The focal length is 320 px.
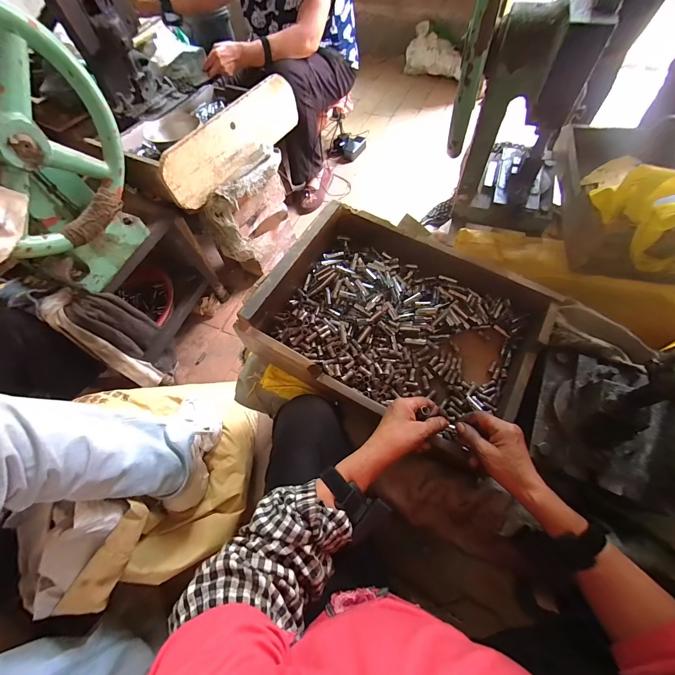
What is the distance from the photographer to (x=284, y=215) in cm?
111.3

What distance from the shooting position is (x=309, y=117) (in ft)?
4.050

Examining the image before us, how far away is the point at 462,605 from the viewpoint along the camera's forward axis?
2.401ft

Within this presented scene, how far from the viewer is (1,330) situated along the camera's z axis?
2.177 ft

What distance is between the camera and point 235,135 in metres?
0.871

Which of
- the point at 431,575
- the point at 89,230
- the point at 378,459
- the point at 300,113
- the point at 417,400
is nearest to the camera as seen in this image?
the point at 378,459

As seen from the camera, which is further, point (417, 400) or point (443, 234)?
point (443, 234)

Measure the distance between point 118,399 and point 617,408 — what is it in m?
0.949

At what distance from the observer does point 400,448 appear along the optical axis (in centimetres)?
41.5

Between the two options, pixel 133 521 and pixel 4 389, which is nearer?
pixel 133 521

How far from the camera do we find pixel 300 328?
555 mm

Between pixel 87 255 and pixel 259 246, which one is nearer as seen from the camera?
pixel 87 255

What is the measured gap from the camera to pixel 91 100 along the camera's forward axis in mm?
555

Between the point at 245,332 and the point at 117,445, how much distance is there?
264mm

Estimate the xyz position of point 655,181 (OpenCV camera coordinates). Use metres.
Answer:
(0.506, -0.248, 0.505)

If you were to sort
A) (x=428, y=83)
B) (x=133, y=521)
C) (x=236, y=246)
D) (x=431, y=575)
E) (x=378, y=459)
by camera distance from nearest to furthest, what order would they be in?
(x=378, y=459) → (x=133, y=521) → (x=431, y=575) → (x=236, y=246) → (x=428, y=83)

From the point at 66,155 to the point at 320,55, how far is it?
98.7 centimetres

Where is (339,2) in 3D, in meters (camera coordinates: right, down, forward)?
(0.006, -1.117, 1.057)

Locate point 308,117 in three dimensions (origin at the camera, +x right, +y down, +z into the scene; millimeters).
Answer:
(-113, -849, 1226)

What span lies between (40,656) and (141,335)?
2.120ft

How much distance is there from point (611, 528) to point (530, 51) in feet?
2.485

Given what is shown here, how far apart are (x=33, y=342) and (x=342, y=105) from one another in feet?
4.550

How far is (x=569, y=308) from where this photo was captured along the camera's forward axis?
0.570m
